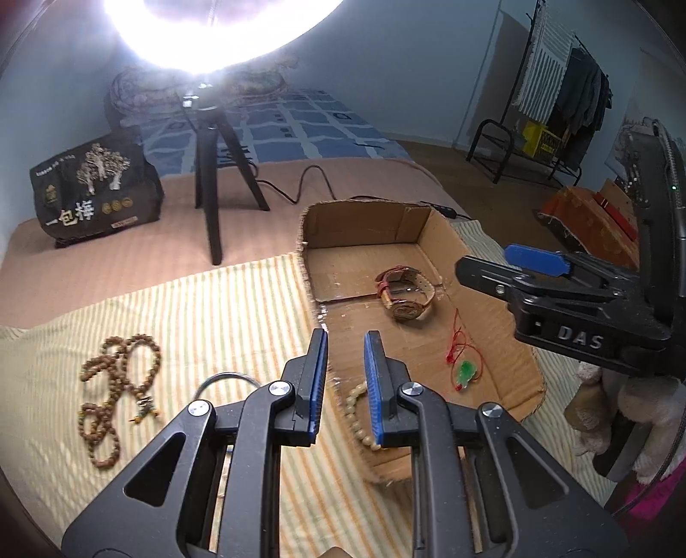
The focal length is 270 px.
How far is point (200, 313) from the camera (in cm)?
23.6
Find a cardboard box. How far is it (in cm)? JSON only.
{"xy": [348, 241], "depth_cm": 32.2}
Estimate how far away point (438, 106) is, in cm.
158.1
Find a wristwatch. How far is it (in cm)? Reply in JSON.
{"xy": [403, 310], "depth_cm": 25.4}
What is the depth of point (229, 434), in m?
0.062
